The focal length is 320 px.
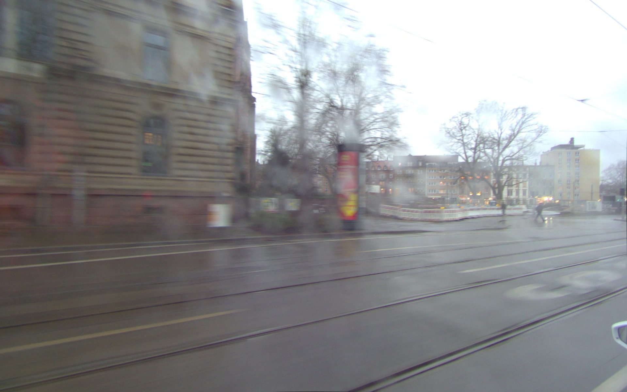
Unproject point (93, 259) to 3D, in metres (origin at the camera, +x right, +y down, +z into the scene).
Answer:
(-10.47, 2.74, 15.13)

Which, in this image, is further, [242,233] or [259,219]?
[259,219]

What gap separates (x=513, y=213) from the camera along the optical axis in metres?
42.1

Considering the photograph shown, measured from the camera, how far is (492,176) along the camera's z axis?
214ft

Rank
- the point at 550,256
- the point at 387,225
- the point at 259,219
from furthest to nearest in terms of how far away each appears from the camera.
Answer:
the point at 387,225
the point at 259,219
the point at 550,256

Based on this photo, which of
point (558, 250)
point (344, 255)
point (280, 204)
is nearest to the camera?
point (558, 250)

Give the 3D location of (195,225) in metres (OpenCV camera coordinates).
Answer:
(-6.42, 1.41, 17.13)

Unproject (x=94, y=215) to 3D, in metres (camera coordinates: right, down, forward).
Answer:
(-10.46, 0.78, 15.22)

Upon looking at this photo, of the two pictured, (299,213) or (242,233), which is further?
(299,213)

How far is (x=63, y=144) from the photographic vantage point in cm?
1474

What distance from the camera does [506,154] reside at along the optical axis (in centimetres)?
6568

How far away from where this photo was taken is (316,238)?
49.0 ft

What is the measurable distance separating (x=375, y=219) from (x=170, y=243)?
23740 millimetres

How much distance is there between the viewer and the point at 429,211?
97.6 ft

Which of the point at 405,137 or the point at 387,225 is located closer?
the point at 387,225

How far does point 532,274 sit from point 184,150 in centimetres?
1634

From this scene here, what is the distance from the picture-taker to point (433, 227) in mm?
29559

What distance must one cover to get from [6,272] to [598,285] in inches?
795

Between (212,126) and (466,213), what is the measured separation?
27.3 m

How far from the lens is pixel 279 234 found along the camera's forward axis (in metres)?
13.7

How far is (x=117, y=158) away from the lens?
15.9 metres

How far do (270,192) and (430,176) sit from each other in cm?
1553

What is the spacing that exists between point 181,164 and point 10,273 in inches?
330
